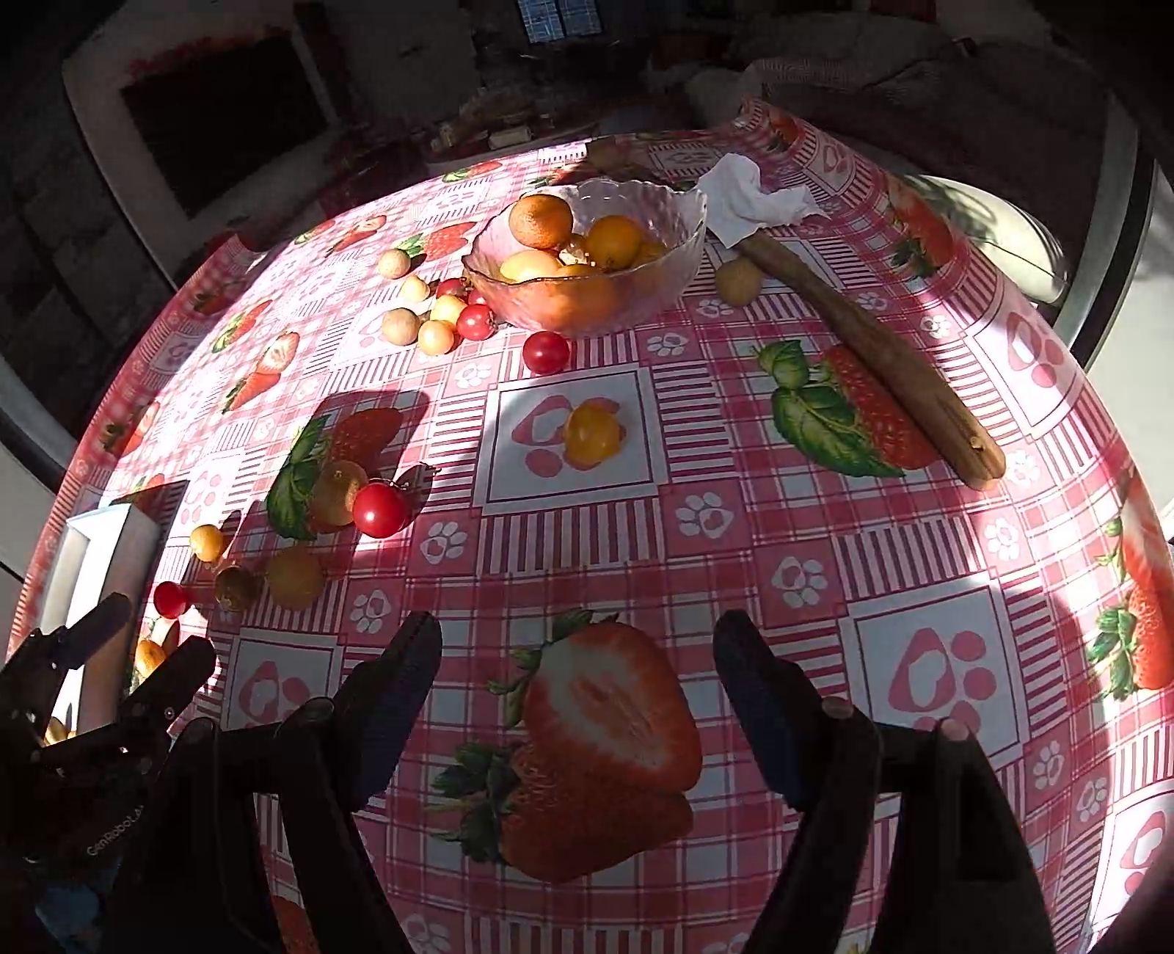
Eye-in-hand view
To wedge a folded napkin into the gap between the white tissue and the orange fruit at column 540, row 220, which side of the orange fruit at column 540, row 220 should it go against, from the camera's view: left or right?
right

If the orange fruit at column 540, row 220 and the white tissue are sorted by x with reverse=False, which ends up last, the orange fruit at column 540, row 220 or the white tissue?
the white tissue

